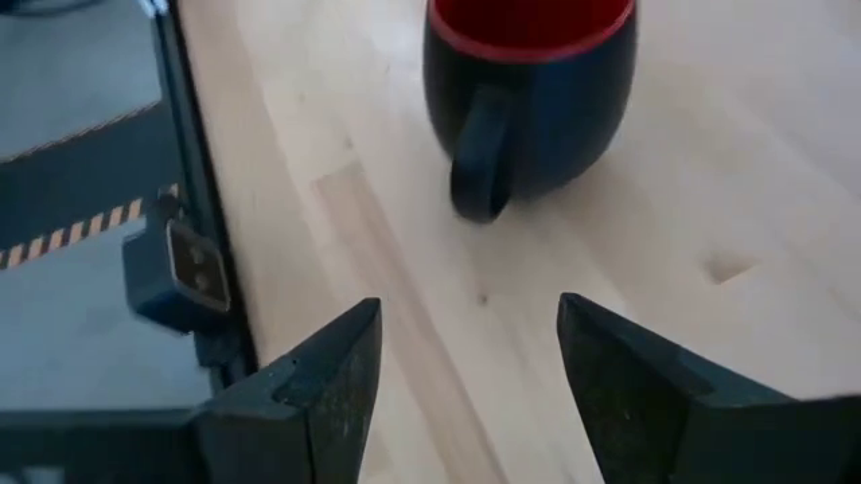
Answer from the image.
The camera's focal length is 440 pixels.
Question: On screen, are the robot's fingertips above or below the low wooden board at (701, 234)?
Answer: below

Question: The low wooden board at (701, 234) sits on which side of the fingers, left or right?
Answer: right

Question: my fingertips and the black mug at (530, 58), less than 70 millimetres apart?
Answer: no

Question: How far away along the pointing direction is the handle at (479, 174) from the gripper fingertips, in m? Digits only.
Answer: 0.084

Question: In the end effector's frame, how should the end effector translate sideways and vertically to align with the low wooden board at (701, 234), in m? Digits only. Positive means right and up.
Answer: [0.137, -0.024]

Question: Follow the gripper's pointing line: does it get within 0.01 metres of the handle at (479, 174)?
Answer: no

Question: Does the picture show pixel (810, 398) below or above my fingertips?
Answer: below

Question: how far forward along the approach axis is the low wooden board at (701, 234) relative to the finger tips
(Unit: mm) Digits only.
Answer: 130

